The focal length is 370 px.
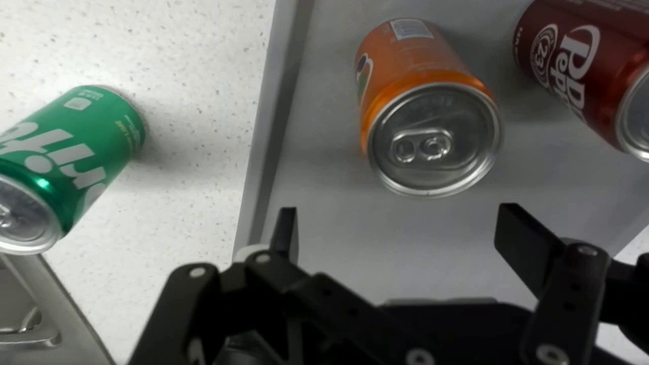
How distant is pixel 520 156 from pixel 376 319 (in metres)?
0.236

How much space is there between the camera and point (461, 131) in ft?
0.485

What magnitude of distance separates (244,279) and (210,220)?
217 mm

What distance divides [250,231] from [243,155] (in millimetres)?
66

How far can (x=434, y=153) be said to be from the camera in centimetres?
15.4

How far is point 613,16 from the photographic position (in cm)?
15.2

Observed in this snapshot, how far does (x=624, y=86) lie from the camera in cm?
13.6

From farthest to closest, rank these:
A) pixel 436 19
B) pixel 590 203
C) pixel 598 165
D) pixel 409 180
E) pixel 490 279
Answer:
1. pixel 490 279
2. pixel 590 203
3. pixel 598 165
4. pixel 436 19
5. pixel 409 180

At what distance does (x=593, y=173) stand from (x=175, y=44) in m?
0.308

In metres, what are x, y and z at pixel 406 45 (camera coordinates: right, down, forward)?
(0.037, -0.061, 0.171)

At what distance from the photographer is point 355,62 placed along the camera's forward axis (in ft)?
0.737

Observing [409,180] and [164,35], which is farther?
[164,35]

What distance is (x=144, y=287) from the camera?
1.218ft

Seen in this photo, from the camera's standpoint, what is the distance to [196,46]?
23.3 cm

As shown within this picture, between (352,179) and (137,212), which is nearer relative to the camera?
(352,179)

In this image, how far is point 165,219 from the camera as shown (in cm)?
31.8

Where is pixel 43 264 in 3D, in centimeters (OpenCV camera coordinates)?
(-27.2, 8.3, 35.5)

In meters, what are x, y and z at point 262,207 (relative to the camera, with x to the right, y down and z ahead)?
(-0.052, 0.023, 0.297)

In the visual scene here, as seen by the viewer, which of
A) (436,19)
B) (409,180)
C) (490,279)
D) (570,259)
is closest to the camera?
(570,259)

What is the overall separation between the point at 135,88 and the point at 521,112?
0.858 feet

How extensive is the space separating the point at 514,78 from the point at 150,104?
24.3 cm

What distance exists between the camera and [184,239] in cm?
33.1

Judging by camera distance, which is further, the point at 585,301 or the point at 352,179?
the point at 352,179
